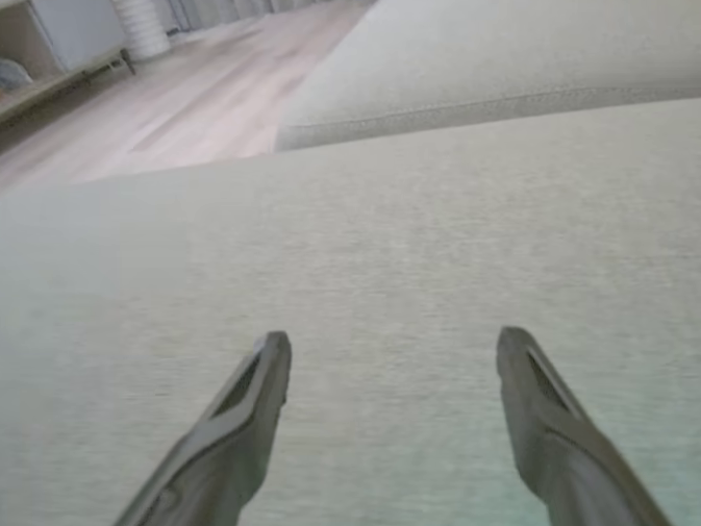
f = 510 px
depth of the surface at (227,417)
Answer:
8.6 cm, roughly.
In this image, is the surface at (291,141) over 100 cm away from the camera?
Answer:
No
Less than 400 cm between the lens and the surface at (9,141)?
Answer:
Yes
How long would a straight line from the surface at (92,509) to the surface at (33,228) be?
Answer:
Somewhere around 28.0 cm.
The surface at (92,509) is less than 8 cm from camera, true?
Answer:
No
Which sits in front relative to the camera, the surface at (410,290) or the surface at (33,228)?
Answer:
That's the surface at (410,290).
